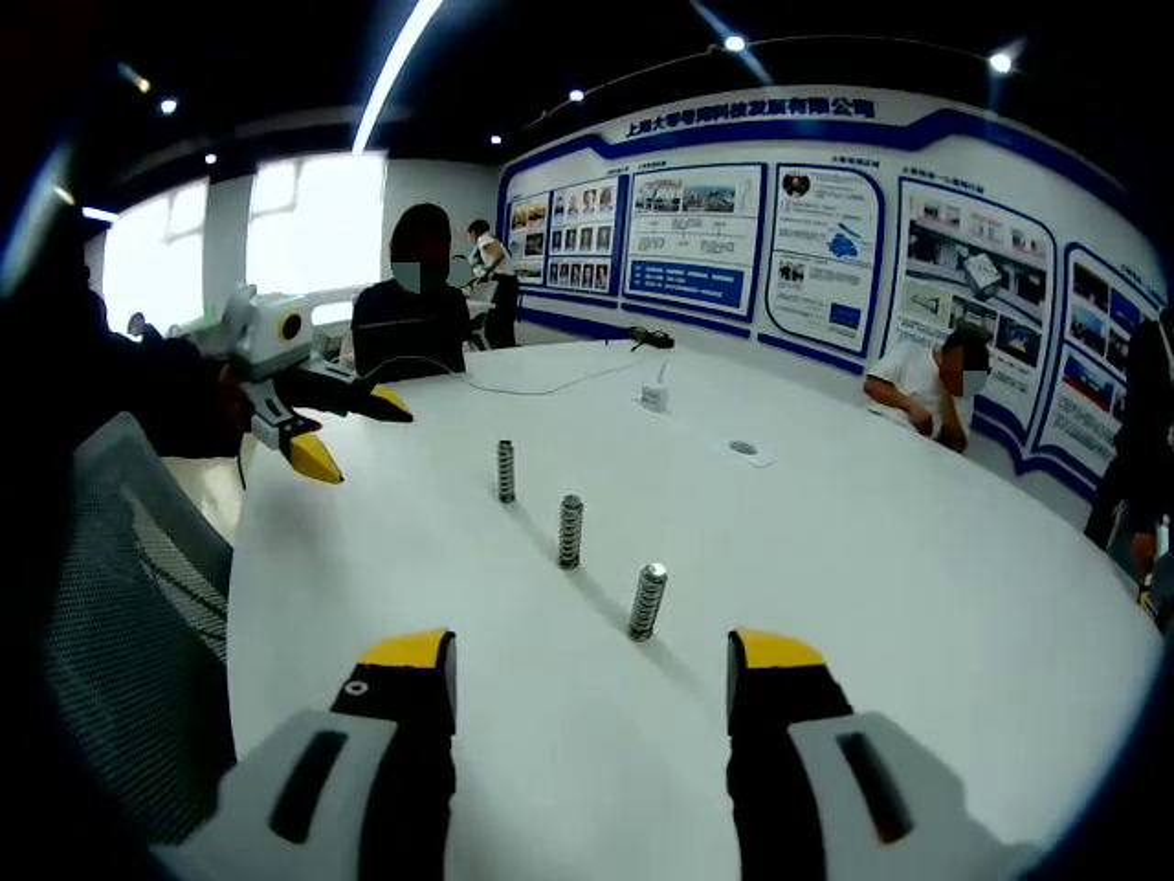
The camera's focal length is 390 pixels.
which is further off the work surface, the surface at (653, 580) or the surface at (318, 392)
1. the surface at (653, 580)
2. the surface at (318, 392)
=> 2.
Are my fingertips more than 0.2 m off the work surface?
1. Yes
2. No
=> 2.
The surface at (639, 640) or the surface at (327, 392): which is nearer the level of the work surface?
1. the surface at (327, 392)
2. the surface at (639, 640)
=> 2.
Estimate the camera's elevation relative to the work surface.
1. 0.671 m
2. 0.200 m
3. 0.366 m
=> 2.
